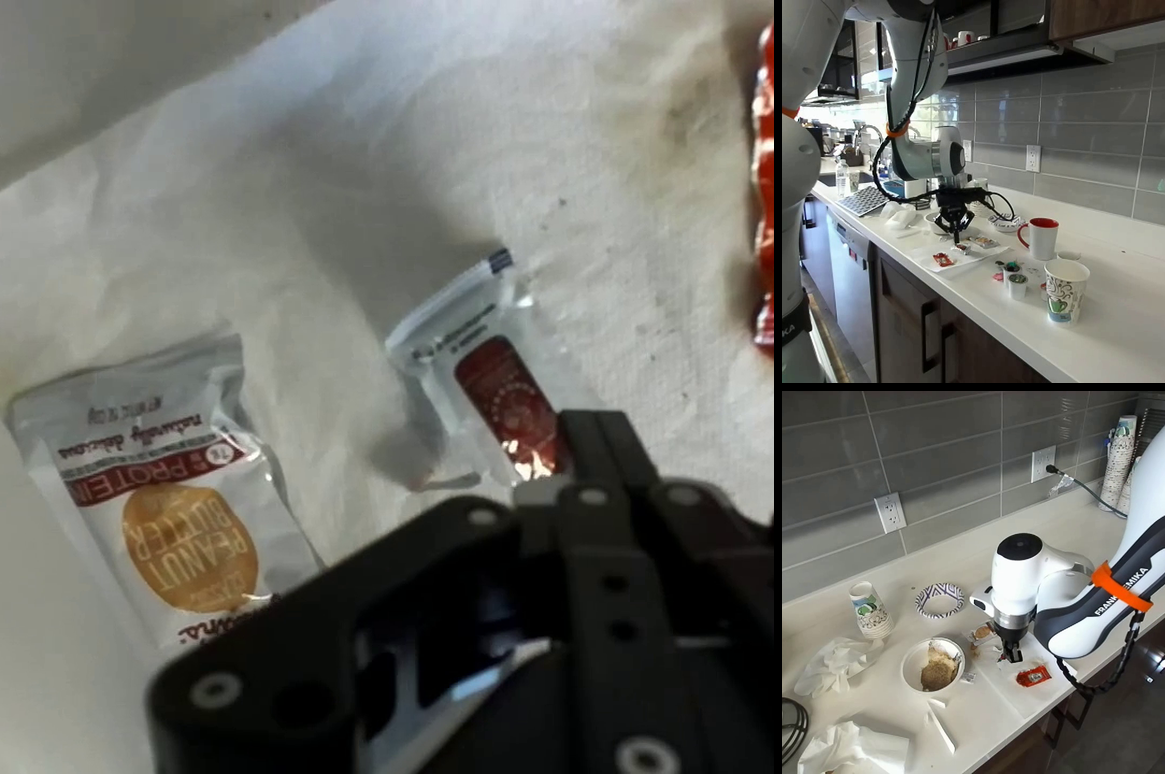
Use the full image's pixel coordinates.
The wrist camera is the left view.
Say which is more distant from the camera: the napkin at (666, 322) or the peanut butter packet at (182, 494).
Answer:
The peanut butter packet.
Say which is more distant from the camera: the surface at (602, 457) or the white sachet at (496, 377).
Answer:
The white sachet at (496, 377).
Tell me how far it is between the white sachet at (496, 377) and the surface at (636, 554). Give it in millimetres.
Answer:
86 mm.
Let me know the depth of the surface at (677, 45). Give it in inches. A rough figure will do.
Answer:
6 in.
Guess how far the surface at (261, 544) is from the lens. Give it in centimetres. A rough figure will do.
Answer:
22 cm.
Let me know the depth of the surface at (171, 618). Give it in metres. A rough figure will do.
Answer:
0.23 m.
